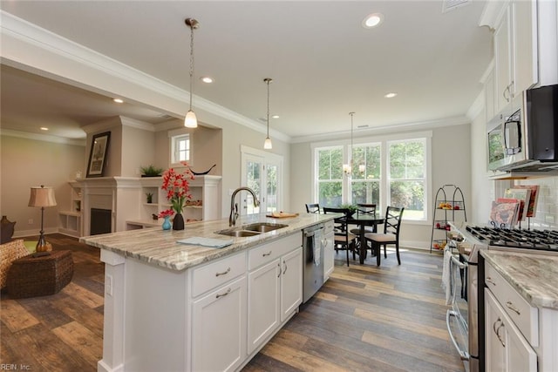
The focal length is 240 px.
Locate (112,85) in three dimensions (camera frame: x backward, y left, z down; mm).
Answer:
(-2801, 1943, -1167)

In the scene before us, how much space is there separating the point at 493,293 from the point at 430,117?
175 inches

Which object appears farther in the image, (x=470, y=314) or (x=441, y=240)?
(x=441, y=240)

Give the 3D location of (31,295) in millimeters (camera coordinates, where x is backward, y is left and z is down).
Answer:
(-2895, 2973, 1321)

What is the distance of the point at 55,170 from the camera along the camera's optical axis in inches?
273

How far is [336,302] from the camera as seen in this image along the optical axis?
2781 millimetres

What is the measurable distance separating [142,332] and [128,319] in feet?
0.54

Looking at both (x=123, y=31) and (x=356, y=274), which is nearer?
(x=123, y=31)

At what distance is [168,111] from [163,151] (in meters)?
2.20

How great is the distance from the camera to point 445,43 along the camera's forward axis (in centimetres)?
239

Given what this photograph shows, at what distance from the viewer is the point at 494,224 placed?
2.28 m

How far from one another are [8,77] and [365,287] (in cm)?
546

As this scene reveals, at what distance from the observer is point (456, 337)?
82.6 inches

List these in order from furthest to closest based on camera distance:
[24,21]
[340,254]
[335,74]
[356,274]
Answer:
[340,254], [356,274], [335,74], [24,21]

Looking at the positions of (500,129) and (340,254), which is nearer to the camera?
(500,129)

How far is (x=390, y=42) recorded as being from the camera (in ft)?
7.81

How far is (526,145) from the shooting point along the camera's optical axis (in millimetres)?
1371

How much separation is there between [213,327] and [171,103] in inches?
123

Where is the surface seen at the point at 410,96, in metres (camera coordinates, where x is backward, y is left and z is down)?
(-3.78, -2.06, -1.41)

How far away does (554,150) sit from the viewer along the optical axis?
1269mm

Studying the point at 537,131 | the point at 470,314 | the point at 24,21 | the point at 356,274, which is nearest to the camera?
the point at 537,131

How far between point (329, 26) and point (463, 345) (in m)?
2.86

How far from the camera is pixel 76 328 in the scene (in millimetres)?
2270
